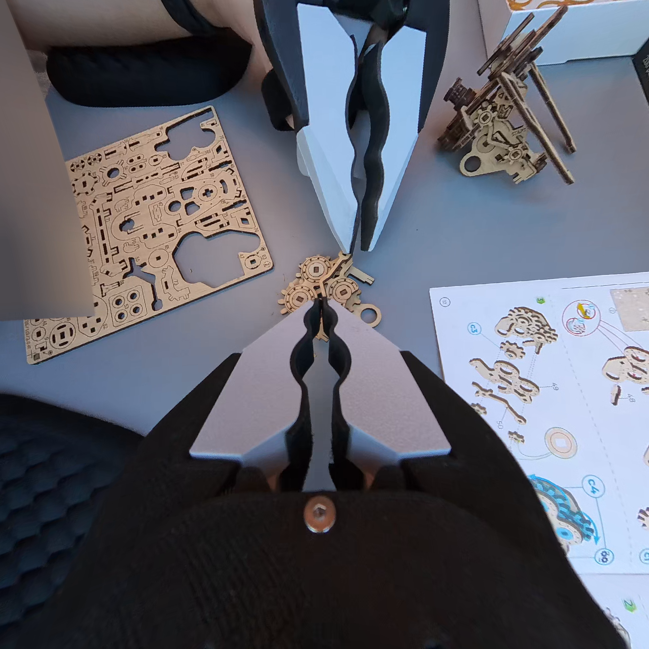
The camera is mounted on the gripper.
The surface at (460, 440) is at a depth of 2.6in.
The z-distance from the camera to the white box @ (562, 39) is 7.7in.
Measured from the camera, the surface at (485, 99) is 6.3in away.
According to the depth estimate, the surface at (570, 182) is 6.4in from the camera.
